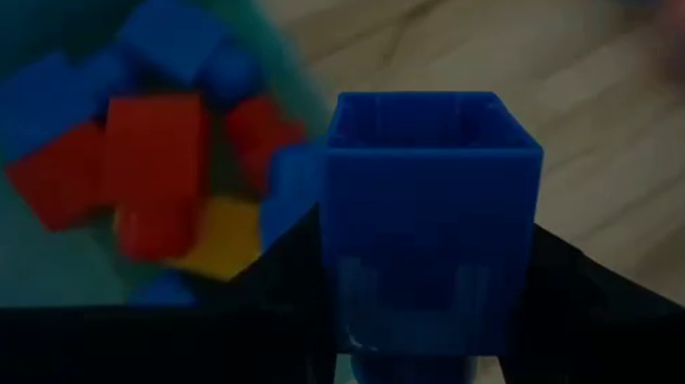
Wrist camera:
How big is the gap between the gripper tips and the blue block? 4.4cm
